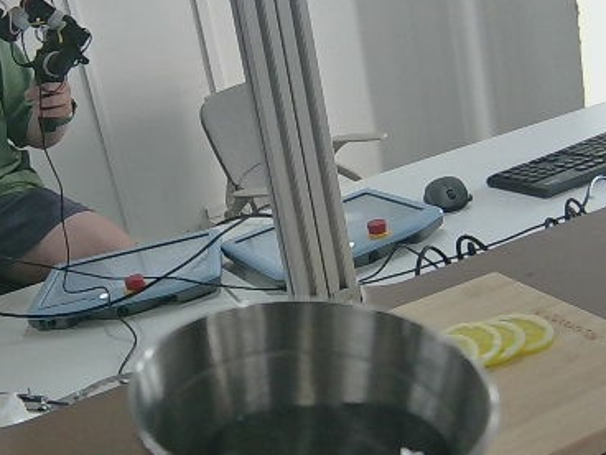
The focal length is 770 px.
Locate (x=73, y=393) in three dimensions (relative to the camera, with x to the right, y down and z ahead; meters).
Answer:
(-0.271, 0.196, 0.891)

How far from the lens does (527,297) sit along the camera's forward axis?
67.5 cm

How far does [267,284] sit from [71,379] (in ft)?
1.01

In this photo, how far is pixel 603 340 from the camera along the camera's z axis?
0.59 m

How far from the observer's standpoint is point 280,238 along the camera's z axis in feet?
2.32

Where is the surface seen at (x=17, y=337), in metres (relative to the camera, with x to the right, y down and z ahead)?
(-0.421, 0.162, 1.104)

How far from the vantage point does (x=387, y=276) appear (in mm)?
1049

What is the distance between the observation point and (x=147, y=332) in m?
1.03

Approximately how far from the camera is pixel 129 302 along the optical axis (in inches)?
42.95

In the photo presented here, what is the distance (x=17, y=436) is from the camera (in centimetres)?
63.3

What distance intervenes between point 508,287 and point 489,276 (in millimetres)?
32

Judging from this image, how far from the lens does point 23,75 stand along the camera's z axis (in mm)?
1593

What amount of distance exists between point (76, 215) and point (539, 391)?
44.21 inches

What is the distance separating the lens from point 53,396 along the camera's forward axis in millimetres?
911

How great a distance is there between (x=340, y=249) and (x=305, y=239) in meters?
0.04

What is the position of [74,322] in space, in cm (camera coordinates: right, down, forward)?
(-33.4, 13.9, 110.3)

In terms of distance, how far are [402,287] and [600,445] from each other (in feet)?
0.99

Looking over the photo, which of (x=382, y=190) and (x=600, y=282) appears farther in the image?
(x=382, y=190)

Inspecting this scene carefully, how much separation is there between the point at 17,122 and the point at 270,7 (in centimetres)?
113.5
